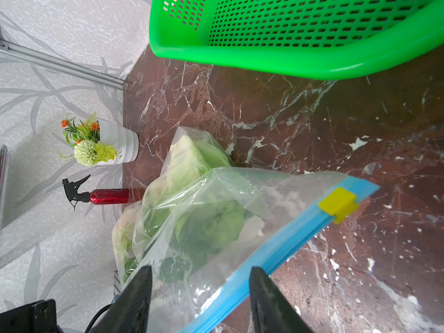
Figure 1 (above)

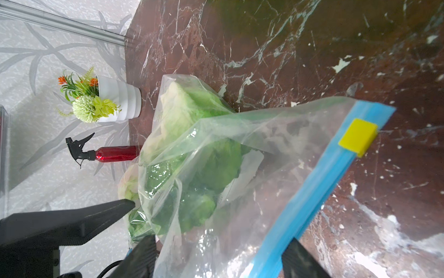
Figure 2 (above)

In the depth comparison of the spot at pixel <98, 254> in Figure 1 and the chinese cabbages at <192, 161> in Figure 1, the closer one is the chinese cabbages at <192, 161> in Figure 1.
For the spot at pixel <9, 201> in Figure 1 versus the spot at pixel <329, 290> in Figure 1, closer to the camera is the spot at pixel <329, 290> in Figure 1.
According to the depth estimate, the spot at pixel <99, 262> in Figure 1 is 0.655 metres from the camera.
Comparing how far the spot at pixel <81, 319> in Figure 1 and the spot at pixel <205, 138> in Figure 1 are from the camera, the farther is the spot at pixel <81, 319> in Figure 1.
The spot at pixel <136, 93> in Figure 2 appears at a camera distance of 0.558 metres.
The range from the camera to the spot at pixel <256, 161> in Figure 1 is 0.265 metres.
